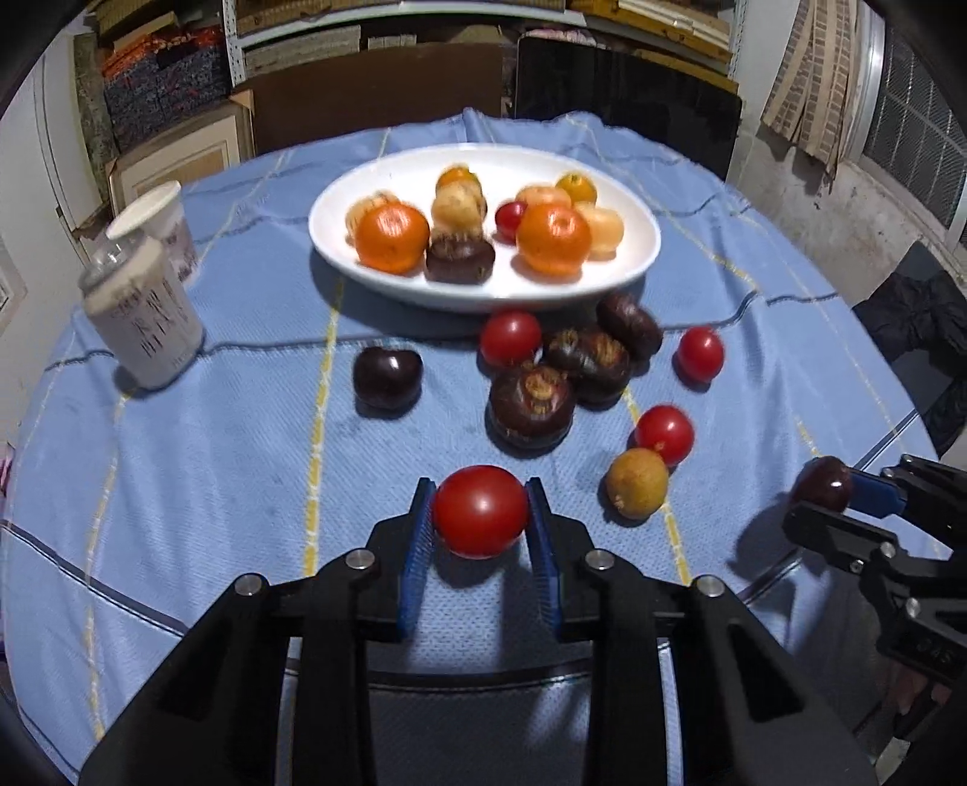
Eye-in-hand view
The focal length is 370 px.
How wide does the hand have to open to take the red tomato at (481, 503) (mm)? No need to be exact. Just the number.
28

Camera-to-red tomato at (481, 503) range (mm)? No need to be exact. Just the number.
103

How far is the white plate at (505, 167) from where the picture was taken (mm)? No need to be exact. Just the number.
315

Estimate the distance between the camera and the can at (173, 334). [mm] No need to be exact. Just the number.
164

